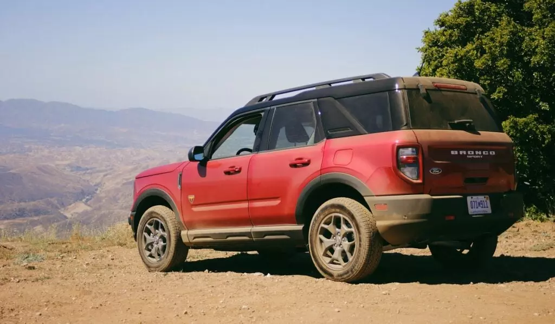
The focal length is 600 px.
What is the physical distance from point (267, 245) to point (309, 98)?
1.70 m

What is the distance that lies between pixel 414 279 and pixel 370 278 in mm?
451

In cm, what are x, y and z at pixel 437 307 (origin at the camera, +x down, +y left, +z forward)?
(118, -130, 486)

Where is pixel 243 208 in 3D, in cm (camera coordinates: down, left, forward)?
(54, 39, 685)

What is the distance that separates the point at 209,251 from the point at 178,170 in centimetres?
274

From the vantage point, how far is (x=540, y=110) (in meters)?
14.1

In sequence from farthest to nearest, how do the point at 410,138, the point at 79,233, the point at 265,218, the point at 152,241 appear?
the point at 79,233
the point at 152,241
the point at 265,218
the point at 410,138

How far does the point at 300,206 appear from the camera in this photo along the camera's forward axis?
20.5 ft

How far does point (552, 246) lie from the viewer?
830cm

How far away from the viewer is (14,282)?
23.5ft

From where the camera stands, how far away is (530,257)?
25.3ft

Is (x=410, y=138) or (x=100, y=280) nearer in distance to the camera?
(x=410, y=138)

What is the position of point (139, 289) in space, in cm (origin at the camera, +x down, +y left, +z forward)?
(135, 145, 631)

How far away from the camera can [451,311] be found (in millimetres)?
4734

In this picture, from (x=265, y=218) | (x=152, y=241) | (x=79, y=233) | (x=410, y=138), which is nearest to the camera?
(x=410, y=138)

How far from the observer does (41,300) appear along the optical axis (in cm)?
595

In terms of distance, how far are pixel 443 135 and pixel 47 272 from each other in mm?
5563

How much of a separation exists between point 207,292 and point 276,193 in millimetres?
1293

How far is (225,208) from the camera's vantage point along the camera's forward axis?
7082 millimetres

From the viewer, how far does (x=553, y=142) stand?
13992mm

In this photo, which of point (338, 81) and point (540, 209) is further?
point (540, 209)

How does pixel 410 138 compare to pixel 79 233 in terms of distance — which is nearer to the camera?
pixel 410 138

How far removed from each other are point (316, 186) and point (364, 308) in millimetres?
1539
